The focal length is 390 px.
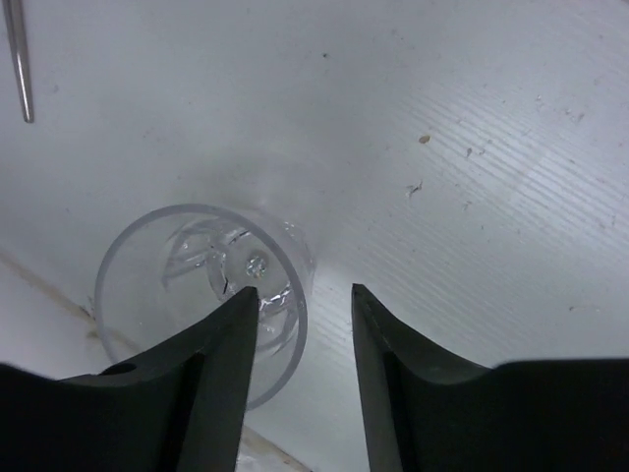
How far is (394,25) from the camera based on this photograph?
19.7cm

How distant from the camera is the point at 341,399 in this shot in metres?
0.24

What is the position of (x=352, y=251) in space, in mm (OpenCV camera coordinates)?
(20, 7, 219)

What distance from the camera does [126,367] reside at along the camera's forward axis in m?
0.07

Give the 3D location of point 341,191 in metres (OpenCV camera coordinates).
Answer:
(0.014, -0.026, 0.214)

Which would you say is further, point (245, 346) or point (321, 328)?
point (321, 328)

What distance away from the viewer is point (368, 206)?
214 millimetres

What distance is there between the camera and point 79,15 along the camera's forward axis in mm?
214

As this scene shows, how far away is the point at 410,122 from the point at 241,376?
0.503ft

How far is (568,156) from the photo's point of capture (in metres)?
0.20

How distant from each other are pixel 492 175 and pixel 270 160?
11.9cm

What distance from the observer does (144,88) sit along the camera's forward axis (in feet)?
0.71

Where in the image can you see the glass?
[198, 296]

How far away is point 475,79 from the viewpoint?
7.75 inches

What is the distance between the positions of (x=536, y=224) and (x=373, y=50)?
4.94 inches

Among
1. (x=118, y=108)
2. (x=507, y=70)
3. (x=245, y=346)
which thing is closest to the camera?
(x=245, y=346)

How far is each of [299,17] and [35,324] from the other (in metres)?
0.25

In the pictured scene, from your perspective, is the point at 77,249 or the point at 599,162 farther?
the point at 77,249
